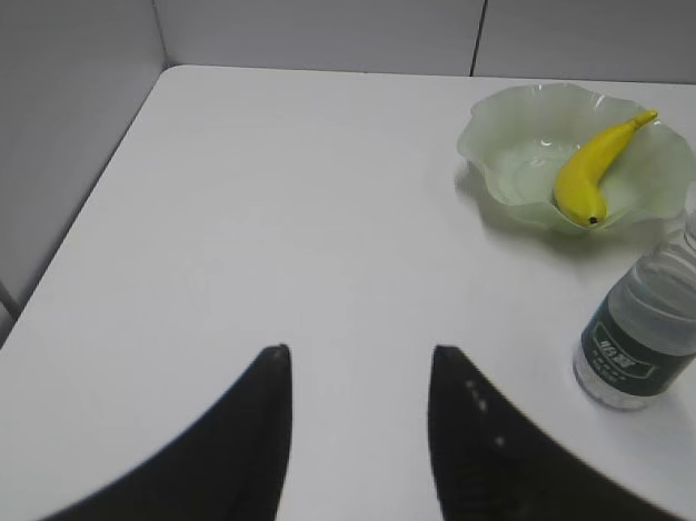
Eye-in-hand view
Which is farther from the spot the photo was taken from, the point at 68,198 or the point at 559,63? point at 559,63
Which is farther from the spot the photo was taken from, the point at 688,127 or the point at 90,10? point at 688,127
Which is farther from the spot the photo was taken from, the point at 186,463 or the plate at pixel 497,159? plate at pixel 497,159
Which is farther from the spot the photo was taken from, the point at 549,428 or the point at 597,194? point at 597,194
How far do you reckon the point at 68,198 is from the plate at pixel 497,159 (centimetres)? 41.4
